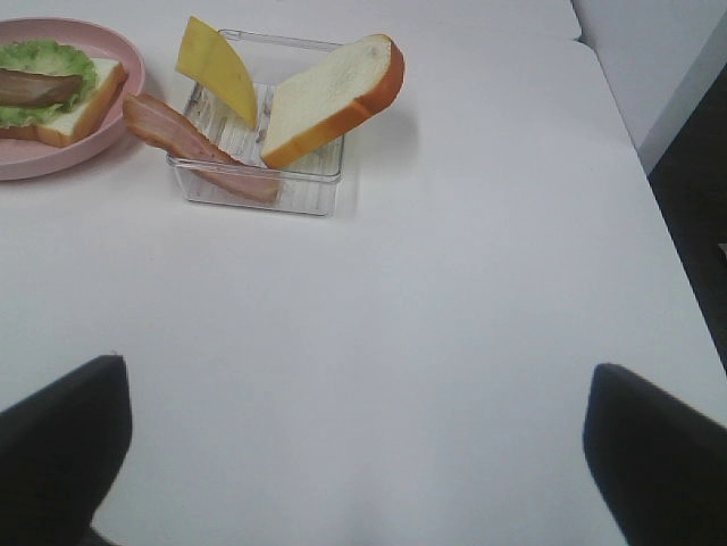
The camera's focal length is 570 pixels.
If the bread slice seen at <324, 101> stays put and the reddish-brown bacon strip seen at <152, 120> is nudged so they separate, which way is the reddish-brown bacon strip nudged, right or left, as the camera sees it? left
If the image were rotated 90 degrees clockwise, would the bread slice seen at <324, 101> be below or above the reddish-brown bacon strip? below
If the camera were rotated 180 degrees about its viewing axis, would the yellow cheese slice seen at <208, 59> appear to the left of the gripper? no
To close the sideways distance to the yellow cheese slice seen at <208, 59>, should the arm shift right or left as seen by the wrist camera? left
